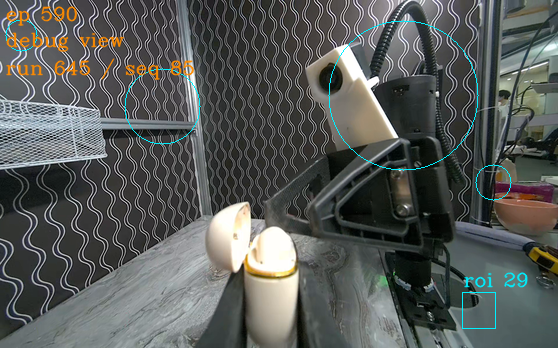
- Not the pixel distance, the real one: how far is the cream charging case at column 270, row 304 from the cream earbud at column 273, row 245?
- About 18 mm
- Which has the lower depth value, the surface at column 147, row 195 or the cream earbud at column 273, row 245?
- The cream earbud at column 273, row 245
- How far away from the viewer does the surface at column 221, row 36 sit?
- About 813 mm
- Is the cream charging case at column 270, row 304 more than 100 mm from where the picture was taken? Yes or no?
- No
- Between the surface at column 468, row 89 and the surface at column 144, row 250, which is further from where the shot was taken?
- The surface at column 144, row 250
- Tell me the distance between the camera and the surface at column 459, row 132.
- About 584 mm
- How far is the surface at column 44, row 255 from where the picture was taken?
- About 460 mm
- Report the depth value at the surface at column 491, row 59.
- About 519 mm
